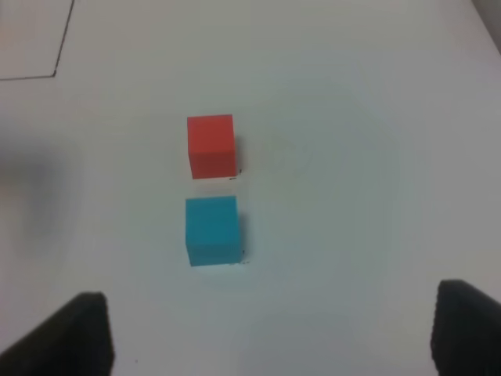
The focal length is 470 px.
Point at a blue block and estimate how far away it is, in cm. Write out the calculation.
Location: (213, 227)
Opposite edges: (210, 198), (215, 264)
Size in pixels = √((215 − 210)² + (264 − 198)²) = 66 px
Actual size ≈ 5.3 cm
Distance from the camera = focal length × actual size ÷ size in pixels = 470 × 5.3 ÷ 66 = 37.7 cm
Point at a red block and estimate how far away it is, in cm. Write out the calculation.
Location: (211, 139)
Opposite edges: (209, 116), (213, 177)
Size in pixels = √((213 − 209)² + (177 − 116)²) = 61 px
Actual size ≈ 5.5 cm
Distance from the camera = focal length × actual size ÷ size in pixels = 470 × 5.5 ÷ 61 = 42.4 cm
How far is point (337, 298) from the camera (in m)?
0.367
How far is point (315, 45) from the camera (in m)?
0.535
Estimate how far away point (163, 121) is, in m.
0.471
